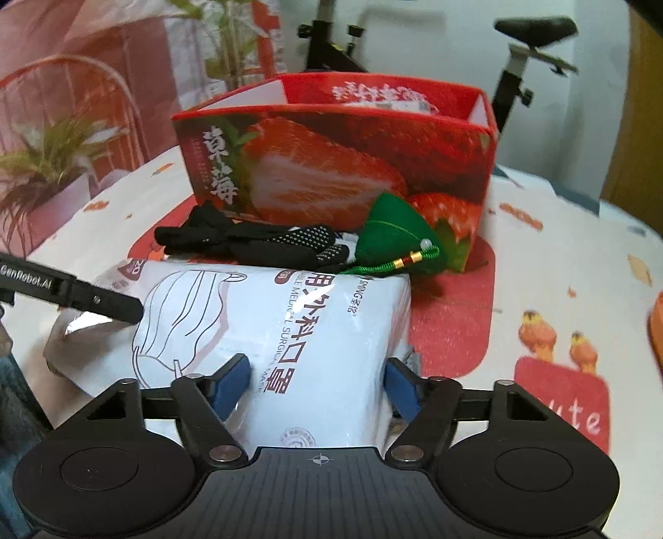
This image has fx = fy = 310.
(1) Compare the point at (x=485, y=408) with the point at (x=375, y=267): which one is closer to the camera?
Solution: The point at (x=485, y=408).
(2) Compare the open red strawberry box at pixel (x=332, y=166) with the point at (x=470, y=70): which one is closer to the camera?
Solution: The open red strawberry box at pixel (x=332, y=166).
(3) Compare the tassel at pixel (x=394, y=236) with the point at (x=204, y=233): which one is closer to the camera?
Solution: The tassel at pixel (x=394, y=236).
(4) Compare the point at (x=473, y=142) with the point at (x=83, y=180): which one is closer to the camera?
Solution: The point at (x=473, y=142).
